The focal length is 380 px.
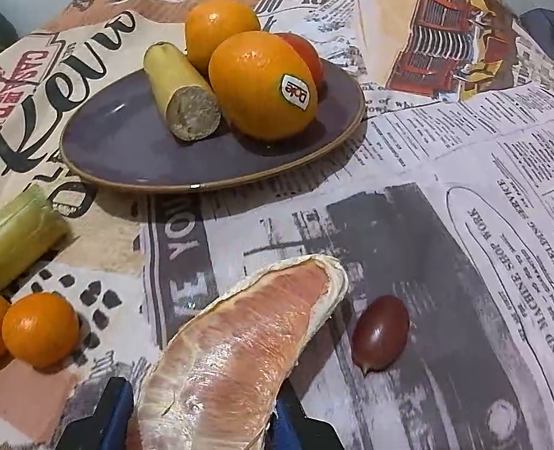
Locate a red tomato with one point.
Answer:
[304, 49]

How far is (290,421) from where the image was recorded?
3.54 inches

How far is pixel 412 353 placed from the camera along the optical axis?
13.3cm

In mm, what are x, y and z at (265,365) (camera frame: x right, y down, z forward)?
(-3, 40, 107)

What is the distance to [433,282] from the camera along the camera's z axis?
0.15 meters

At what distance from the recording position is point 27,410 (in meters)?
0.12

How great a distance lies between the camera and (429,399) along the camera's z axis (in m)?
0.12

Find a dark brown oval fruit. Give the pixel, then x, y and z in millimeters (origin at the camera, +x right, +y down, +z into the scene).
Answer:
(380, 332), at (37, 36, 128)

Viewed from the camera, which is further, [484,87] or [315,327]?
[484,87]

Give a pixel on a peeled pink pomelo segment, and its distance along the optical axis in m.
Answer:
(232, 382), 0.101 m

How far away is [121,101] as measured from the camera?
0.26 m

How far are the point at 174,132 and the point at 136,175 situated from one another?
3.5cm

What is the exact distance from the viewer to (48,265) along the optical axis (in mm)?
179

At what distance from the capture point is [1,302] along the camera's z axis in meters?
0.14

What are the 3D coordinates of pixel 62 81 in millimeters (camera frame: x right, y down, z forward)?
(-199, -152, 319)

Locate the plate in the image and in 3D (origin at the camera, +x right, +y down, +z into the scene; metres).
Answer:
(133, 145), at (-0.087, -0.052, 0.227)

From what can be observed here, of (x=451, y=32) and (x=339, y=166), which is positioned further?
(x=451, y=32)

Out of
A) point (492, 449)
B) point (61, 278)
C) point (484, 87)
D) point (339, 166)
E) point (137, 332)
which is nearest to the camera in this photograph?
point (492, 449)

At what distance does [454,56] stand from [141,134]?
260 mm

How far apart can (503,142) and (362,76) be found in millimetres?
112

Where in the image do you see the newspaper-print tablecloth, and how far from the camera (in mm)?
(487, 257), 157 mm

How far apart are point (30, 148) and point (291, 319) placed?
0.27m
